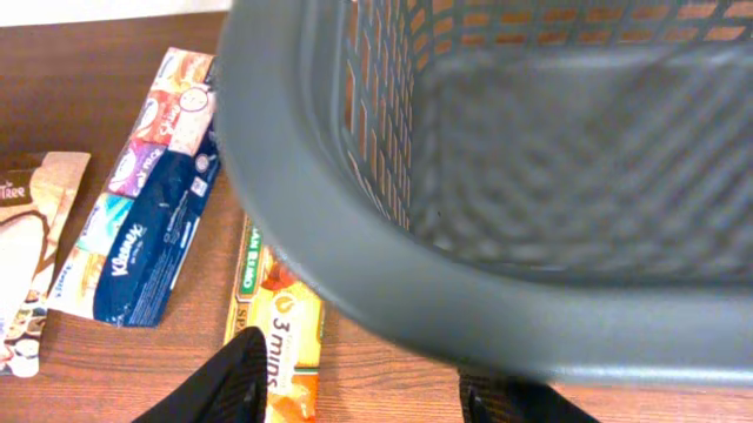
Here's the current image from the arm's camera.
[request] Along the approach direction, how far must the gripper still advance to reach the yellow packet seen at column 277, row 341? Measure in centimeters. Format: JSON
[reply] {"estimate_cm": 15.3}
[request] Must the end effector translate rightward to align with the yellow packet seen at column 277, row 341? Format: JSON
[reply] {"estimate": false}
